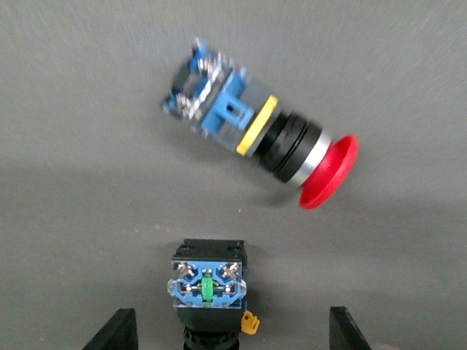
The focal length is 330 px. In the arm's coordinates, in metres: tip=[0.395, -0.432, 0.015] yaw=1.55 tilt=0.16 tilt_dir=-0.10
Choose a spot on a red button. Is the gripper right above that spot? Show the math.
Red button: pixel (208, 329)
Where the gripper would land: (234, 329)
Gap right in the picture ~ -0.010 m
Gap up in the picture ~ 0.008 m
Picture right, in the arm's axes = (cos(yaw), sin(yaw)) = (cos(1.55), sin(1.55)) = (0.021, 1.000)
Picture up, in the arm's axes = (-sin(yaw), cos(yaw)) = (-1.000, 0.021)
Move = gap right * picture right + gap up * picture up = -0.010 * (0.021, 1.000) + 0.008 * (-1.000, 0.021) = (-0.008, -0.010) m
Goal = tip + move = (0.395, -0.432) + (-0.008, -0.010) = (0.387, -0.442) m
Length of the move = sqrt((-0.008)**2 + (-0.010)**2) = 0.013 m
Lined up (within 0.02 m)? 0.013 < 0.02, so yes
